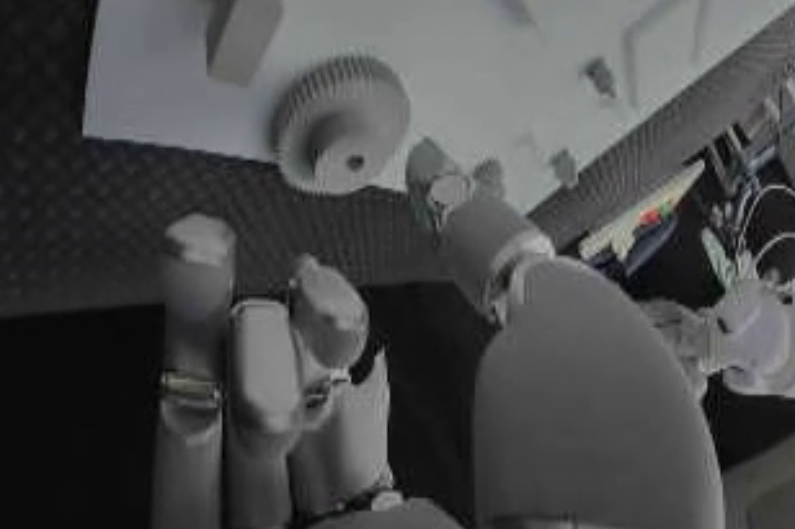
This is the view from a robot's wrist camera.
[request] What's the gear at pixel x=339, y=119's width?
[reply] About 5.6 centimetres
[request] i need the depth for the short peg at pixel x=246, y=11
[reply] About 6.3 centimetres
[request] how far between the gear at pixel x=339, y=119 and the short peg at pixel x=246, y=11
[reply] About 6.0 centimetres
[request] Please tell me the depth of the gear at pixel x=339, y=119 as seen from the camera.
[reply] About 12.2 centimetres
